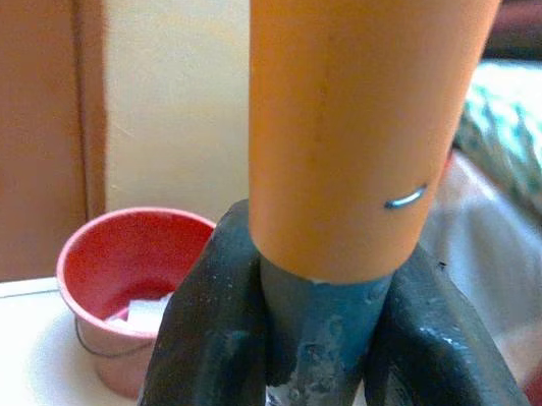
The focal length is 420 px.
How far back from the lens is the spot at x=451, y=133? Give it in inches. ~2.4 in
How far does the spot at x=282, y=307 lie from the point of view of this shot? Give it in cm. ~6.3 cm
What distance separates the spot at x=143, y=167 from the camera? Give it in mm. ~797 mm
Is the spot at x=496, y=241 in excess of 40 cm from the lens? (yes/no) yes
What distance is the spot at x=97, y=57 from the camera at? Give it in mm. ~622 mm
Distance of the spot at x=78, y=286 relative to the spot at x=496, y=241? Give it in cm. ~65.4 cm
